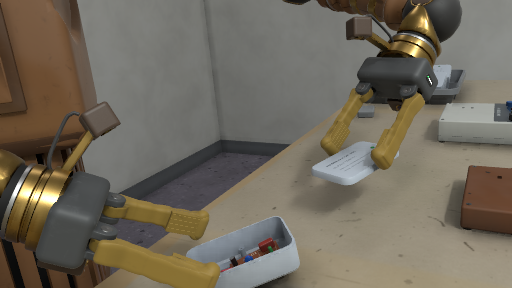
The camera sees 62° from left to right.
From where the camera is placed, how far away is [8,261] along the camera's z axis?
655mm

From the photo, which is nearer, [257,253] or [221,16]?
[257,253]

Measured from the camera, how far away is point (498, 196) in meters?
0.46

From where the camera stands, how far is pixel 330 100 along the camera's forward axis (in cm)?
272.6

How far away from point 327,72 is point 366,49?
28.2 cm

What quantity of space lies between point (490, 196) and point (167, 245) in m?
0.36

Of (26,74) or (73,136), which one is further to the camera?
(73,136)

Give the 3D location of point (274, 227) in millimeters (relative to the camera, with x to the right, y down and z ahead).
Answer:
(18, 83, 422)

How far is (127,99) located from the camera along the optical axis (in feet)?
7.87

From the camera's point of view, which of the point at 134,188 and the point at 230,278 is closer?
the point at 230,278

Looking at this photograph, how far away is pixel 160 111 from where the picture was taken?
2.64m

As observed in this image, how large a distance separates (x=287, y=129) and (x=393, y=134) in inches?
97.51

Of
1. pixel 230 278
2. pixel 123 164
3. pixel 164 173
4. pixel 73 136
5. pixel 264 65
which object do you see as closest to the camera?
pixel 230 278

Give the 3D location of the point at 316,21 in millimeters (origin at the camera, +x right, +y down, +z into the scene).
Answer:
(374, -757, 2616)

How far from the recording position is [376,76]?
51.7 cm

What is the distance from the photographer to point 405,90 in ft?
1.60

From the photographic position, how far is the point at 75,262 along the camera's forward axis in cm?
31.7

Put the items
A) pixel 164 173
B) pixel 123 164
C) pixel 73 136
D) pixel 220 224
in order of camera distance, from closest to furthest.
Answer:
pixel 220 224
pixel 73 136
pixel 123 164
pixel 164 173

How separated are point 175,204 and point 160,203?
98 millimetres

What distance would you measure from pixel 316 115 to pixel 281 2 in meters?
0.76

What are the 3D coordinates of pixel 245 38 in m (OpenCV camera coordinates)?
(-0.072, -0.720, 2.887)

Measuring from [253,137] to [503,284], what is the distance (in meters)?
2.75

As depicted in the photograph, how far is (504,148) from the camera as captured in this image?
67.5 cm
